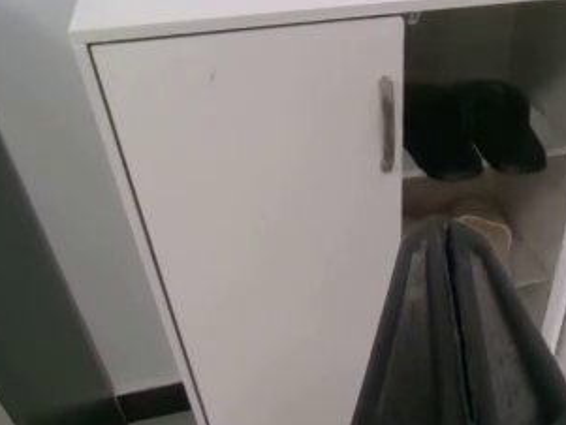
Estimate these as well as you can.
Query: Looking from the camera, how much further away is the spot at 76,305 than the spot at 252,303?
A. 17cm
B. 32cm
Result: B
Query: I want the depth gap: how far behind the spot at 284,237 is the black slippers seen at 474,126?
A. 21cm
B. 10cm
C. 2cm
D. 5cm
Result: B
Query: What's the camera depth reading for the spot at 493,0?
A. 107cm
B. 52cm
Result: B
